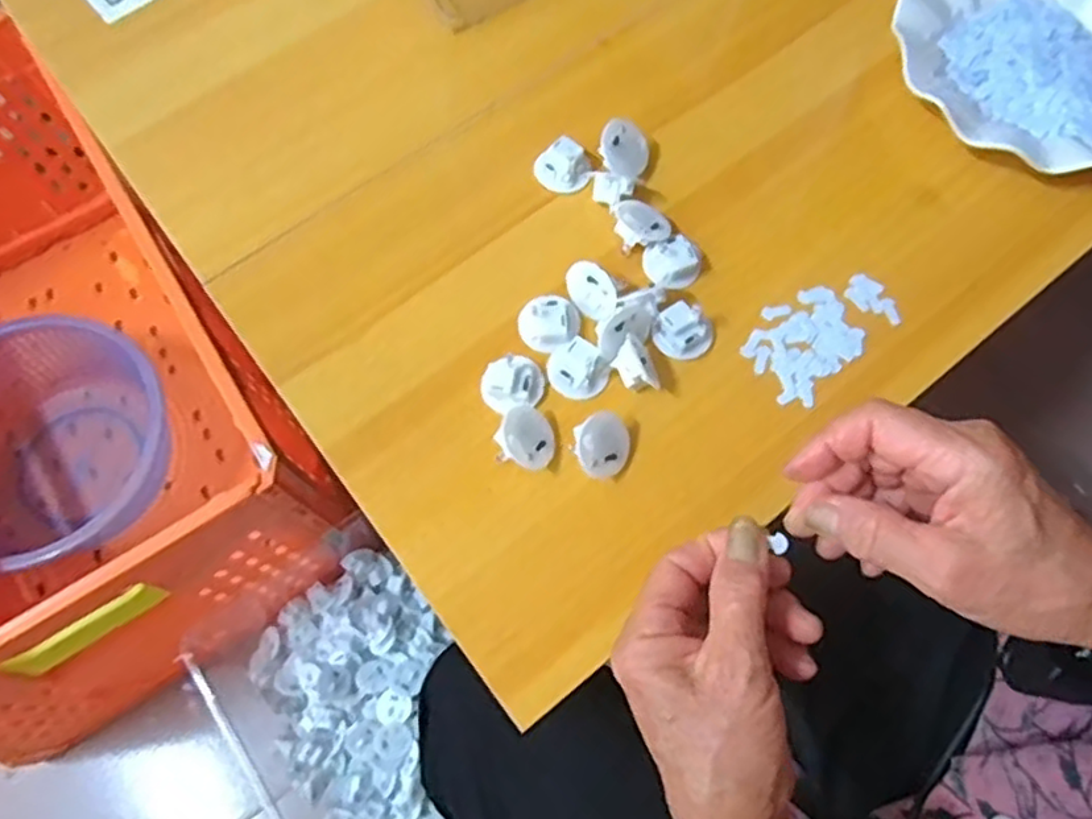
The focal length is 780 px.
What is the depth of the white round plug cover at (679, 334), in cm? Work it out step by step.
Edge pixels: (652, 333), (714, 333)
Real size ≈ 3.4 cm
Size in pixels = 714 − 652 = 62 px
Depth = focal length × real size ÷ size in pixels = 780 × 3.4 ÷ 62 = 42.8 cm
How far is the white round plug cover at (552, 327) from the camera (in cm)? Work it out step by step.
Edge pixels: (517, 324), (581, 324)
Real size ≈ 3.5 cm
Size in pixels = 581 − 517 = 64 px
Depth = focal length × real size ÷ size in pixels = 780 × 3.5 ÷ 64 = 42.7 cm
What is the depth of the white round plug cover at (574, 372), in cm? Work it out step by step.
Edge pixels: (562, 345), (592, 398)
Real size ≈ 3.2 cm
Size in pixels = √((592 − 562)² + (398 − 345)²) = 61 px
Depth = focal length × real size ÷ size in pixels = 780 × 3.2 ÷ 61 = 40.9 cm
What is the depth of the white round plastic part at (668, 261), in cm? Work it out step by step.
Edge pixels: (641, 261), (703, 261)
Real size ≈ 3.4 cm
Size in pixels = 703 − 641 = 62 px
Depth = focal length × real size ÷ size in pixels = 780 × 3.4 ÷ 62 = 42.8 cm
